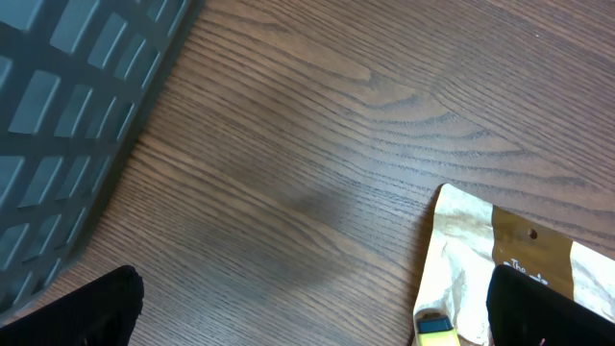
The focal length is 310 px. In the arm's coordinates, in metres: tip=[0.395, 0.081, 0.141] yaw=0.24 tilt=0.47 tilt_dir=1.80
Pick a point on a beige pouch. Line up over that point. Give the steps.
Beige pouch: pixel (483, 238)
Where the gripper would land: (306, 220)
Error right in the picture ~ 0.129 m
Error up in the picture ~ -0.010 m
Picture right, in the arm's axes = (cos(yaw), sin(yaw)) = (cos(0.24), sin(0.24)) = (0.971, 0.238)
Picture up, in the arm's axes = (-sin(yaw), cos(yaw)) = (-0.238, 0.971)
Move = error right * picture right + error up * picture up = 0.129 * (0.971, 0.238) + (-0.010) * (-0.238, 0.971) = (0.128, 0.021) m
Target = tip + move = (0.395, 0.081) + (0.128, 0.021) = (0.523, 0.102) m
Distance to move = sqrt(0.128**2 + 0.021**2) = 0.130 m
Lined up before the move (within 0.02 m)? 0.130 >= 0.02, so no
